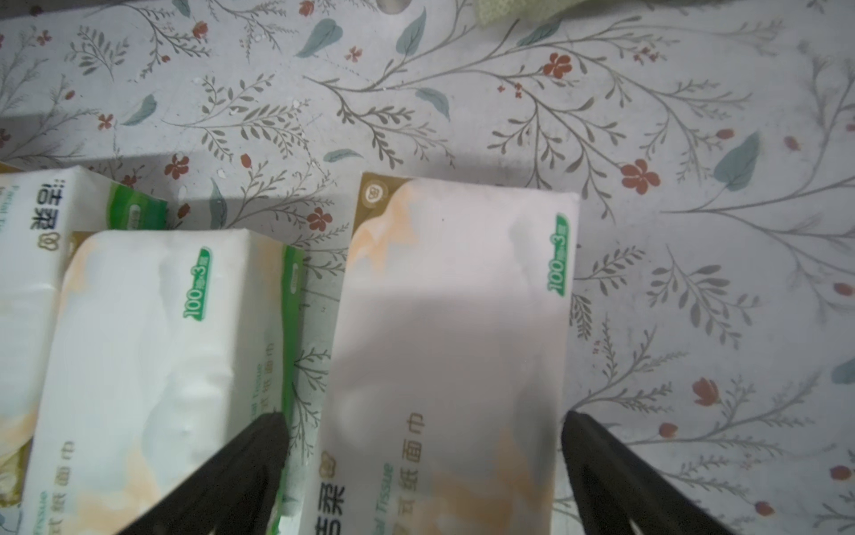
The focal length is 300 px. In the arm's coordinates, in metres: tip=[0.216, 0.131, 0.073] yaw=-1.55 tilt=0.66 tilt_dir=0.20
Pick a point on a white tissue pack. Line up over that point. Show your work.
White tissue pack: pixel (437, 446)
Going straight down, the gripper lands at: (426, 431)
Gap right in the image ~ 0.004 m
Gap up in the image ~ -0.004 m
Image right, in the arm's axes = (cos(yaw), sin(yaw)) = (cos(-1.55), sin(-1.55)) = (0.021, -1.000)
Image up, in the arm's axes = (-sin(yaw), cos(yaw)) = (1.000, 0.021)
Move = gap right * image right + gap up * image up = 0.004 * (0.021, -1.000) + (-0.004) * (1.000, 0.021) = (-0.004, -0.004) m
New position = tip + move = (0.216, 0.131) + (-0.004, -0.004) = (0.212, 0.127) m
Distance to move = sqrt((-0.004)**2 + (-0.004)**2) = 0.006 m
Lined up to begin with (within 0.02 m)? 0.006 < 0.02, so yes
